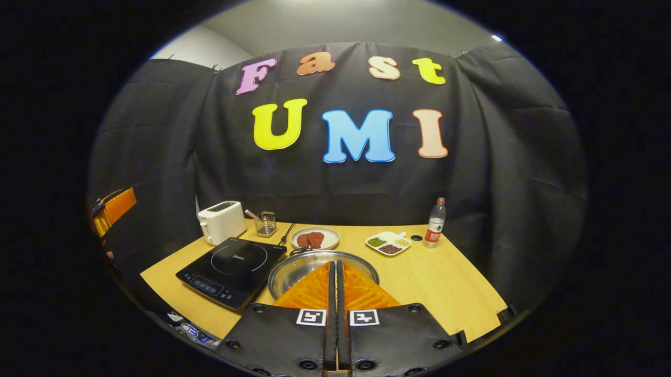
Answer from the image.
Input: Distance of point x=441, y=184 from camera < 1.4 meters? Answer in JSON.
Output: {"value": true}
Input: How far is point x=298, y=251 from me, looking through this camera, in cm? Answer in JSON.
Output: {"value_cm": 54.3}
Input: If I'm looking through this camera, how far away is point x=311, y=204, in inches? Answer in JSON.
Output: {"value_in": 35.5}
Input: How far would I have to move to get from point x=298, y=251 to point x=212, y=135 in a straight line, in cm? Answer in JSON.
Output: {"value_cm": 97.5}
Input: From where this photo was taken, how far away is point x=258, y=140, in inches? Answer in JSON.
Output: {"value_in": 33.0}
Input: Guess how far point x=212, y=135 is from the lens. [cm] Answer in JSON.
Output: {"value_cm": 81.3}
